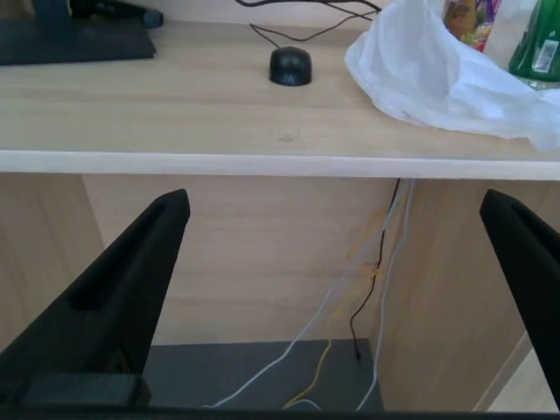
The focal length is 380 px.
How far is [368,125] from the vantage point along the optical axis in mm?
361

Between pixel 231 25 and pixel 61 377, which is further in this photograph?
pixel 231 25

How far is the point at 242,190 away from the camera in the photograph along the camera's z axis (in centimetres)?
87.5

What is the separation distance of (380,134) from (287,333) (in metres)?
0.995

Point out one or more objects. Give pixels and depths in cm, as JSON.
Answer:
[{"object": "bag", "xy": [463, 81], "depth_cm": 28.0}]

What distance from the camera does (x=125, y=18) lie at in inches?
23.54

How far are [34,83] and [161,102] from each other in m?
0.148

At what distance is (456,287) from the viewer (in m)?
0.660

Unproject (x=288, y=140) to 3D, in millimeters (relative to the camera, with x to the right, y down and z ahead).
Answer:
(8, -59, 329)

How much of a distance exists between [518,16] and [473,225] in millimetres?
309

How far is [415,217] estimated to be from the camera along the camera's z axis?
2.672ft

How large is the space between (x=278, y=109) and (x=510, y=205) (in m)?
0.298

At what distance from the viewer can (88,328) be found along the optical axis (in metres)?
0.077

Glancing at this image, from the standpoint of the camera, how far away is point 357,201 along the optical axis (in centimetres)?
89.0

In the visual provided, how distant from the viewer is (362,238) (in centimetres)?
96.2

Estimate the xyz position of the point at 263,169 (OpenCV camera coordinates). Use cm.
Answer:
(-1.3, -3.2, 31.1)

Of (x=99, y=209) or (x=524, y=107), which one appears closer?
(x=524, y=107)
